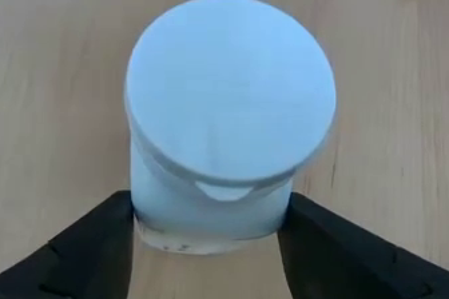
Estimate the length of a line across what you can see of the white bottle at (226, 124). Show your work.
Physical span ≈ 3.6 cm
Edge pixels: (130, 124), (330, 124)
Span in pixels = 330 − 130 = 200 px
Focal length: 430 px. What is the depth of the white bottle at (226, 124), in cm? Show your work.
Depth = focal length × physical span ÷ span in pixels = 430 × 3.6 ÷ 200 = 7.7 cm
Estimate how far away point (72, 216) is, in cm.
15.1
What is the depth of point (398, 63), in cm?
18.5
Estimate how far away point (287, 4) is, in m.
0.189
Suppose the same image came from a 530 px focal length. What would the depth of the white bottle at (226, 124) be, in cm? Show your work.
Depth = focal length × physical span ÷ span in pixels = 530 × 3.6 ÷ 200 = 9.5 cm
